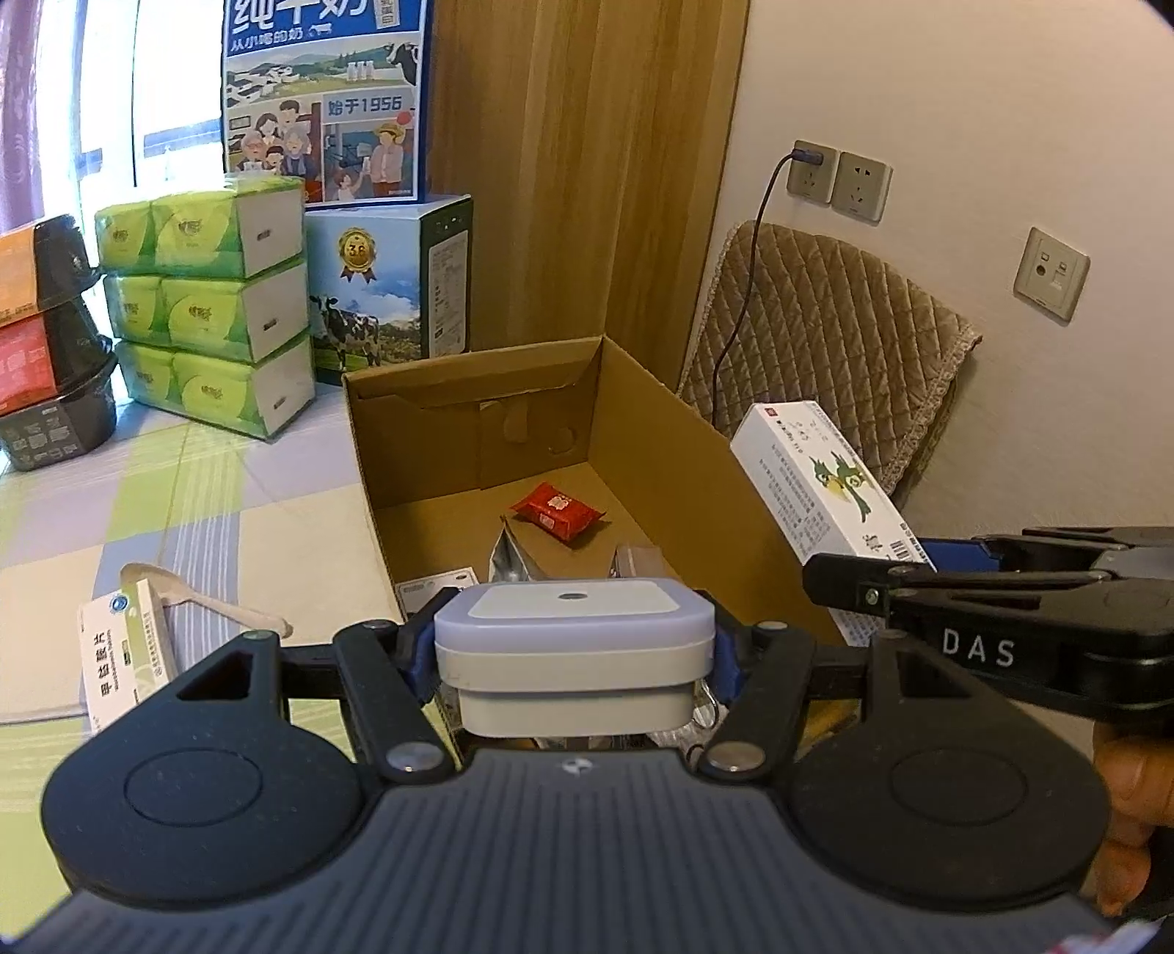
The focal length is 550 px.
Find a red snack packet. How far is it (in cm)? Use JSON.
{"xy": [560, 514], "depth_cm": 41.8}
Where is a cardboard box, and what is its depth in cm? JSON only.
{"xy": [821, 494], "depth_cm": 18.8}
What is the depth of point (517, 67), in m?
0.55
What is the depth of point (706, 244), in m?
0.88
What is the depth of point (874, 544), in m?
0.18
